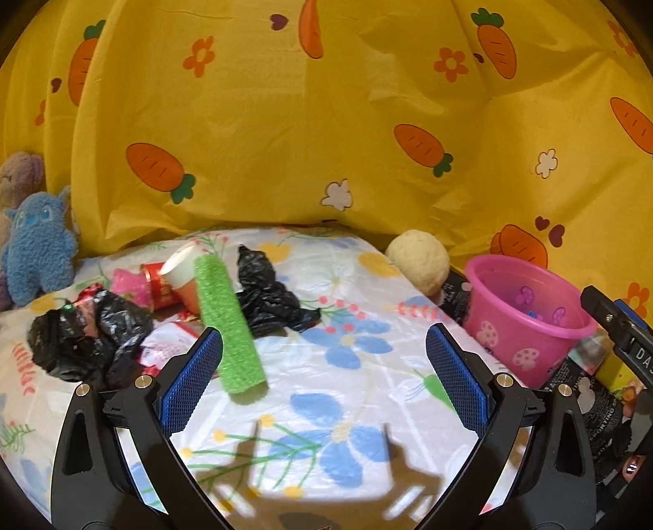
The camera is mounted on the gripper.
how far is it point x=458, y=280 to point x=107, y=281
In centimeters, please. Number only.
74
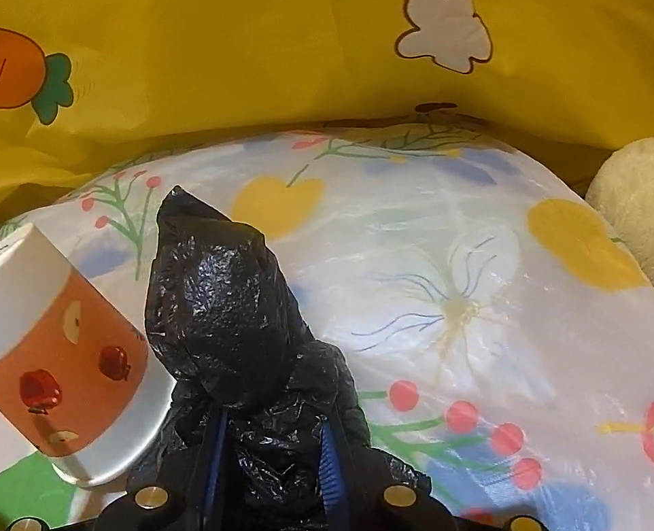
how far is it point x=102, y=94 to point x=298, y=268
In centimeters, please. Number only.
21
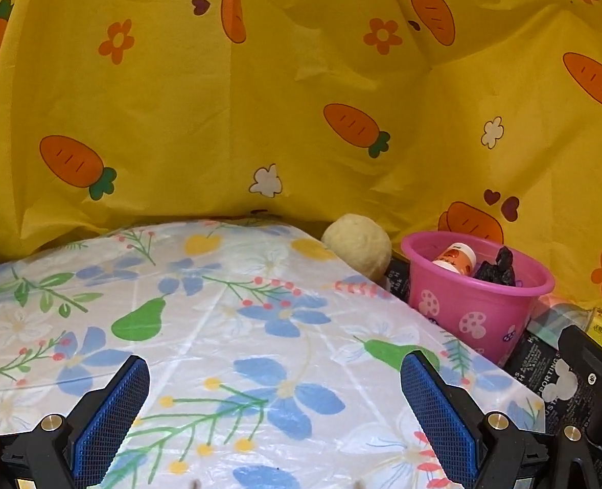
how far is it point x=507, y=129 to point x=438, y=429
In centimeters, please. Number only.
61
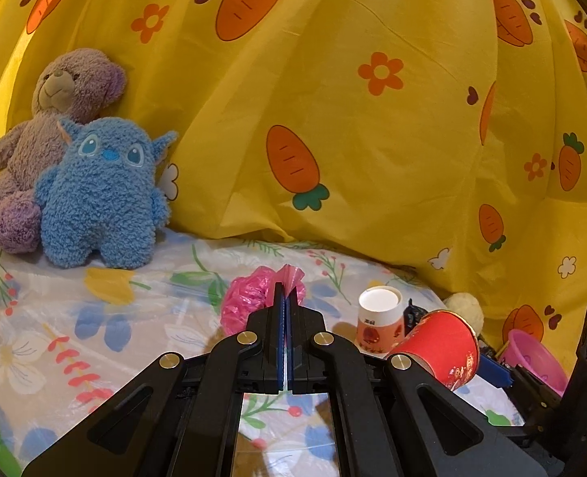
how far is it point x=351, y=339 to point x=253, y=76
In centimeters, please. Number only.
36
